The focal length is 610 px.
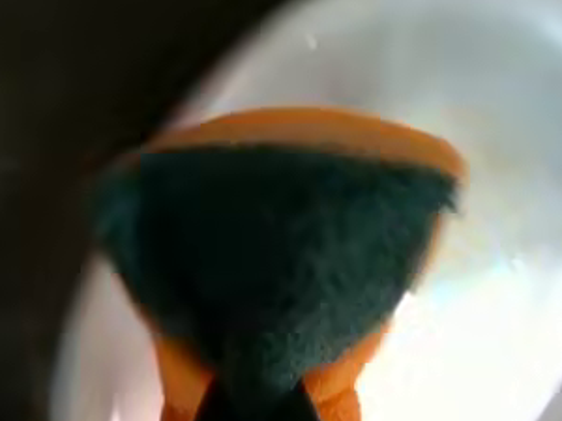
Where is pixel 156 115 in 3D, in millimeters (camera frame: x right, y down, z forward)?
(-25, -19, 119)

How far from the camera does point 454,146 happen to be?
6.05 inches

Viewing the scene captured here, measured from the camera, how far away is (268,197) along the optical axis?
0.296 ft

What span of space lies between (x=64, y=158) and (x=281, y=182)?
0.047 metres

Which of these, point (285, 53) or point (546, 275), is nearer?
point (285, 53)

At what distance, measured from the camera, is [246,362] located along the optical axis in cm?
8.8

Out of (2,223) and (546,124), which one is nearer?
(2,223)

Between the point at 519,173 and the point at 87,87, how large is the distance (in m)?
0.116

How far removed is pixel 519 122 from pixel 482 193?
21 mm

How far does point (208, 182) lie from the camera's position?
9.1 centimetres

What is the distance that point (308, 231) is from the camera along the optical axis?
0.090 m

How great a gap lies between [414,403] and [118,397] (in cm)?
8.6

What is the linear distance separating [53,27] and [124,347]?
0.219ft

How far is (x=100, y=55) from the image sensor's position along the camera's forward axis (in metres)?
0.111

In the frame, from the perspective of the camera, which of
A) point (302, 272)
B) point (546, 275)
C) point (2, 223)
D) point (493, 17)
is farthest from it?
point (546, 275)

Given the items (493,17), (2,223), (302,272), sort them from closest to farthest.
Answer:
(302,272) → (2,223) → (493,17)

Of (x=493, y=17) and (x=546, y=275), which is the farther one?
(x=546, y=275)

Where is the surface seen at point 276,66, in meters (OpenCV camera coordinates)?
(-0.001, -0.030, 0.125)

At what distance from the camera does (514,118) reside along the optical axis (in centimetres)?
15.9

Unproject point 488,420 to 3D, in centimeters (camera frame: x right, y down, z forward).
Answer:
(6.4, 6.5, 19.2)

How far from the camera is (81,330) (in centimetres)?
12.3

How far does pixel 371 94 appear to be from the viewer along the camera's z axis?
0.138 metres

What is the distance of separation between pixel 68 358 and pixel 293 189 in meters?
0.066
